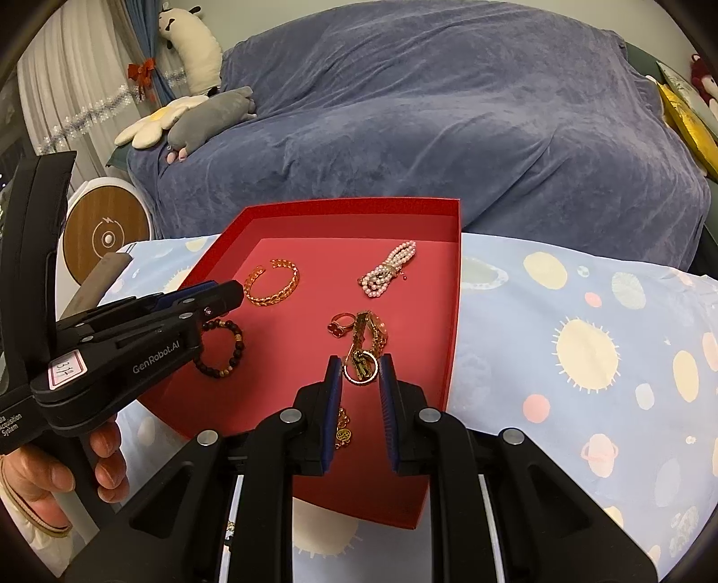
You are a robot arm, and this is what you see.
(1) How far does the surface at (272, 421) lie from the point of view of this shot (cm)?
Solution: 7.4 cm.
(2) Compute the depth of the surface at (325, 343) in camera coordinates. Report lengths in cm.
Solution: About 21.4 cm from the camera.
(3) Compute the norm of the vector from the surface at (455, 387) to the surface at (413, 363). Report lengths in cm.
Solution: 3.4 cm or so.
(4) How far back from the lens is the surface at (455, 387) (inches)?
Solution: About 6.7 in from the camera.
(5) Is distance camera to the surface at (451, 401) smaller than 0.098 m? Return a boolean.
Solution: False
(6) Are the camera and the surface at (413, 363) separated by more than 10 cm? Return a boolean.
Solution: True
